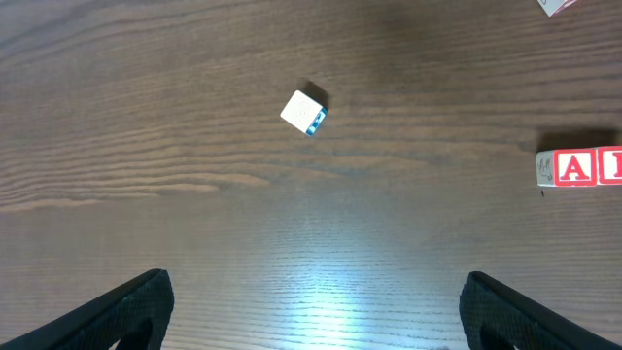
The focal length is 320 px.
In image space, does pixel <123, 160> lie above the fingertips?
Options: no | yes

yes

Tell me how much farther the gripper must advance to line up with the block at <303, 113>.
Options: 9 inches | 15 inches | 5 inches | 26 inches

9 inches

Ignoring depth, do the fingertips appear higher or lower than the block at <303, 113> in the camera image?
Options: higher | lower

lower

